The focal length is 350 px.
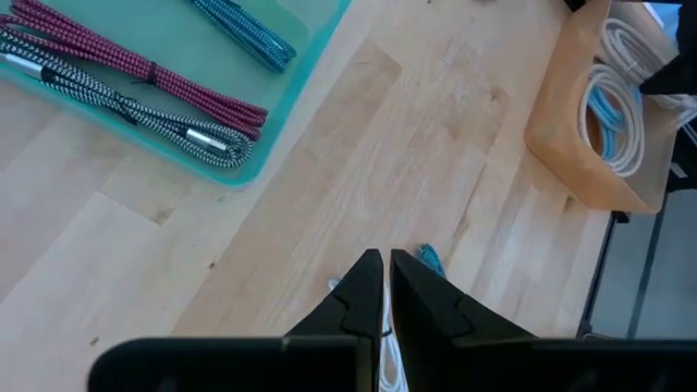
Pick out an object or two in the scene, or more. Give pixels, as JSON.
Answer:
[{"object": "black-and-white cable", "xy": [132, 109]}]

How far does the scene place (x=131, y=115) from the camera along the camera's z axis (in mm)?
239

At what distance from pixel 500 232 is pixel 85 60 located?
0.409 metres

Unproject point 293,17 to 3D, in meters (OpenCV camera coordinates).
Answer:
(-0.052, -0.162, 0.313)

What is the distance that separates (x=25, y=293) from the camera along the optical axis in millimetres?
217

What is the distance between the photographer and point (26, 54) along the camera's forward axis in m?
0.213

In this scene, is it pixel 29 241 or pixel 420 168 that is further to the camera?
pixel 420 168

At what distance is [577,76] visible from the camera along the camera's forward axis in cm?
41.3

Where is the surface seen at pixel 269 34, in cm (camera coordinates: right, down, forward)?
(-6.6, -13.3, 28.3)

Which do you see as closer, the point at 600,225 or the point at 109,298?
the point at 109,298

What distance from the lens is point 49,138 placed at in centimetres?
22.9

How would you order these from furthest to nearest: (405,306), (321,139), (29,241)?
(321,139) → (29,241) → (405,306)

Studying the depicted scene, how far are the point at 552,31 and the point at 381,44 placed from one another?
0.956 feet

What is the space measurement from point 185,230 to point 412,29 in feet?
0.986

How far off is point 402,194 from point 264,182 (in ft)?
0.446

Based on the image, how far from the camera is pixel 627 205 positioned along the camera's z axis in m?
0.427

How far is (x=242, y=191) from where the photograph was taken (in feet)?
0.922

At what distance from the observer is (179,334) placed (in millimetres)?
251
